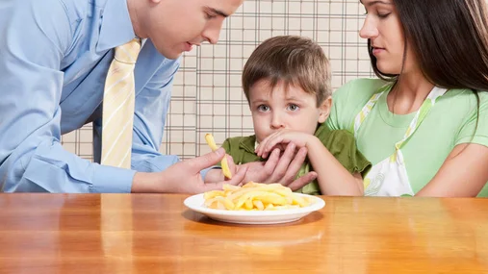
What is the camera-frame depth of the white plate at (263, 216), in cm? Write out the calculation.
Edge pixels: (183, 204), (325, 205)
Physical size parallel to the image plane ≈ 16.8 cm
Apparent size = sqrt((325 - 183)^2 + (205 - 204)^2) = 142 px
Focal length ≈ 1280 px
Distance from the camera = focal length * physical size / apparent size = 1280 * 16.8 / 142 = 151.4 cm
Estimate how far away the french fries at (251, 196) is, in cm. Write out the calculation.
Edge pixels: (203, 199), (310, 199)
Physical size parallel to the image plane ≈ 12.9 cm
Apparent size = 310 - 203 = 107 px
Distance from the camera = focal length * physical size / apparent size = 1280 * 12.9 / 107 = 154.3 cm
